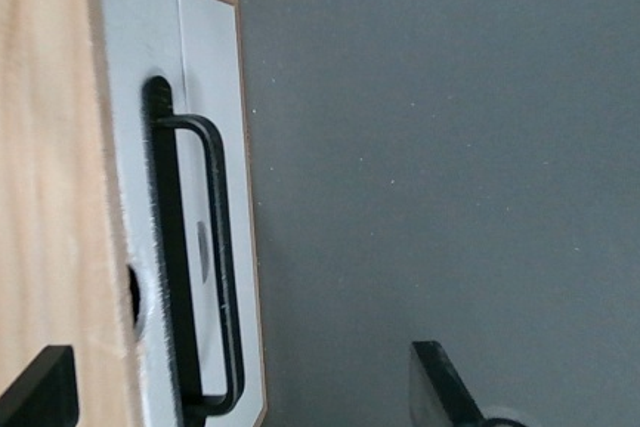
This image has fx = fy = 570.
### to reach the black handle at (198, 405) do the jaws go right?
No

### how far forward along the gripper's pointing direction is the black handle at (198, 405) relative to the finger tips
150 millimetres

